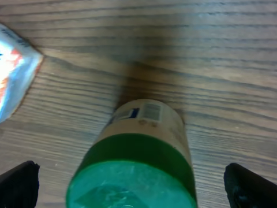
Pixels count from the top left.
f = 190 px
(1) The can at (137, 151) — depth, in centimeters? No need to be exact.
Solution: That's 9 centimeters.
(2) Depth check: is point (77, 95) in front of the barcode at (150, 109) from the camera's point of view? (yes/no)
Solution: No.
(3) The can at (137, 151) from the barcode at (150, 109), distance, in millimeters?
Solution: 50 millimeters or so.
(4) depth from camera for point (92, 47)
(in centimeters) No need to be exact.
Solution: I'd say 15 centimeters.
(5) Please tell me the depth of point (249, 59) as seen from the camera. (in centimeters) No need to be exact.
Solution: Roughly 14 centimeters from the viewpoint.
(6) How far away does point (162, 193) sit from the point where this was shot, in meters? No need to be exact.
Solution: It's 0.08 meters away.
